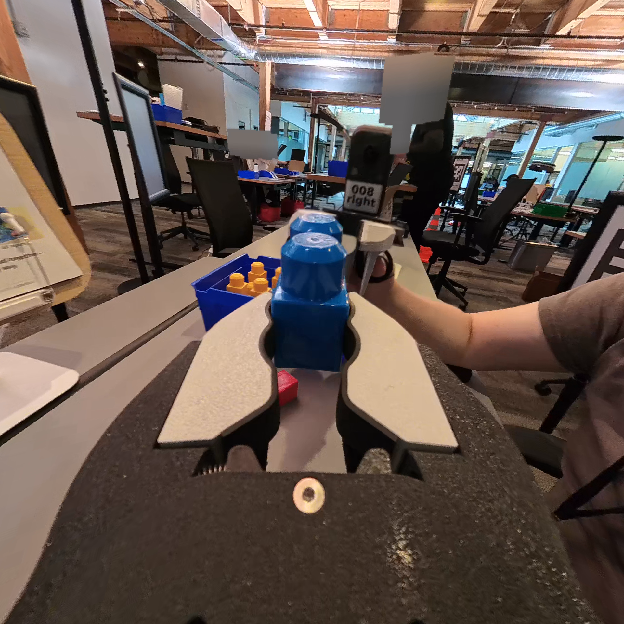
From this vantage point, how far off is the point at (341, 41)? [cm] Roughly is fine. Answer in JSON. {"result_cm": 457}
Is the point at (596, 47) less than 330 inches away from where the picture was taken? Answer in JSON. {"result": true}
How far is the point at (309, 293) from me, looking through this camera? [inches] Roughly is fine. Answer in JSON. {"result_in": 4}
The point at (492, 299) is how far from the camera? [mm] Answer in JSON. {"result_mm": 2631}
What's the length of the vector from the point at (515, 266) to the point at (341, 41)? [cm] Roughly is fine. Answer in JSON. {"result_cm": 479}
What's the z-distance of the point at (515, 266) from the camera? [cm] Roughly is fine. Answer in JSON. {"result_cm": 362}
